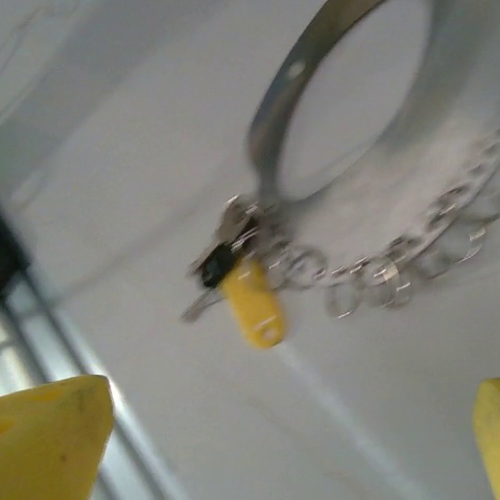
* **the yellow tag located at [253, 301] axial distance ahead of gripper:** 0.102 m.
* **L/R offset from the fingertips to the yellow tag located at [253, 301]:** Left by 0.019 m.
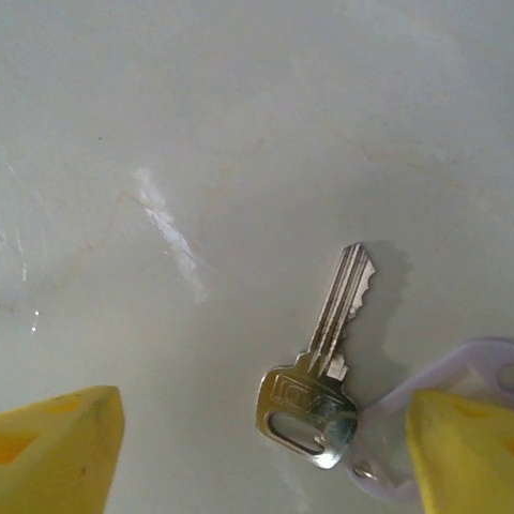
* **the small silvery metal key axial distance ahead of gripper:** 0.007 m.
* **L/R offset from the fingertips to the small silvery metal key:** Right by 0.009 m.
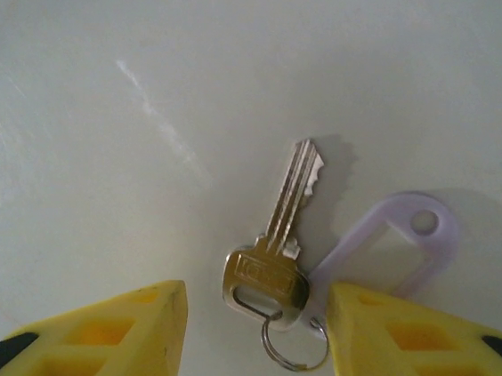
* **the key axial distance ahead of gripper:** 0.006 m.
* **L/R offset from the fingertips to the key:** Right by 0.002 m.
